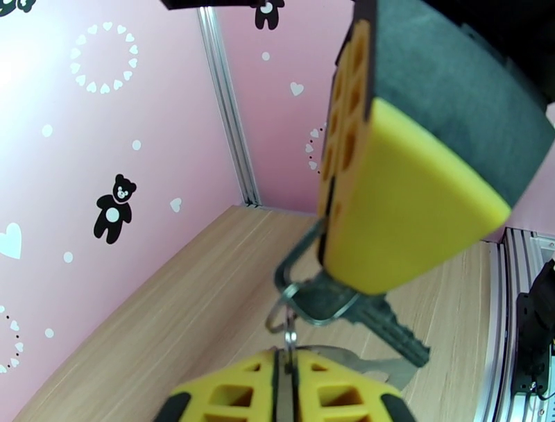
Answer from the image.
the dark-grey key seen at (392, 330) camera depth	7 cm
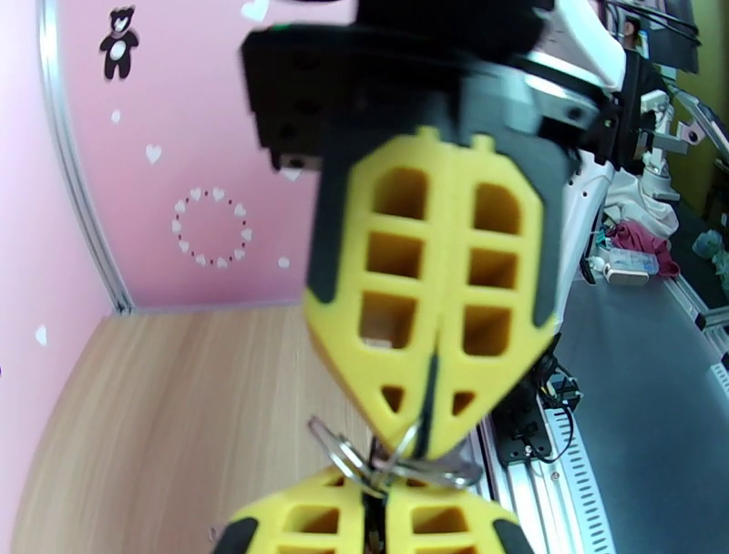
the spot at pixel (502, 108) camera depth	7 cm
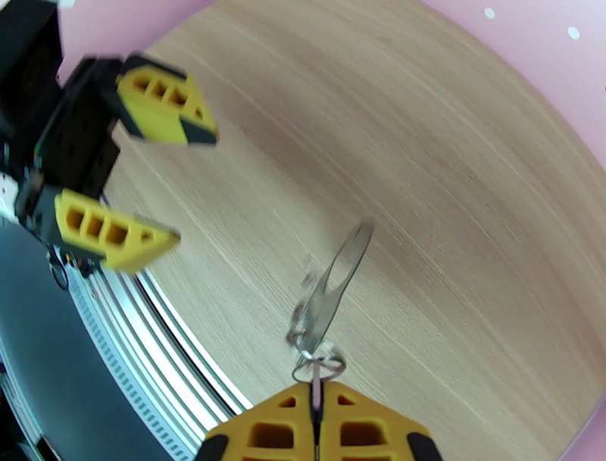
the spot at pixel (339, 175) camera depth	41 cm
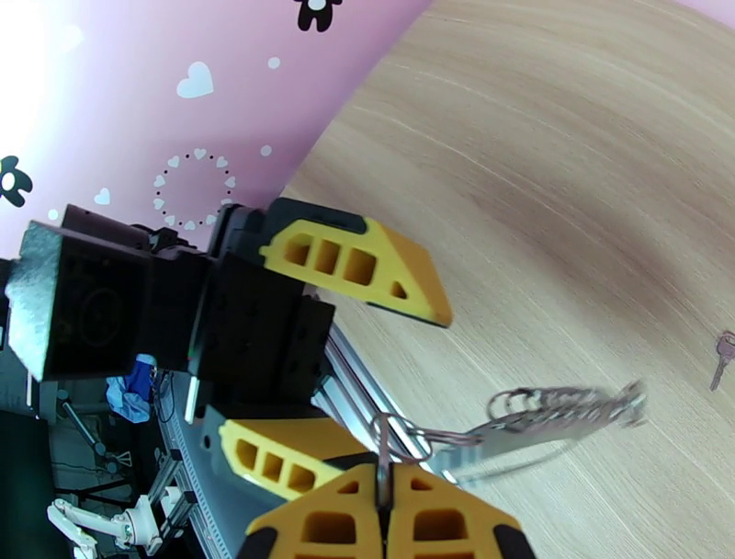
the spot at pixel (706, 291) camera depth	25 cm
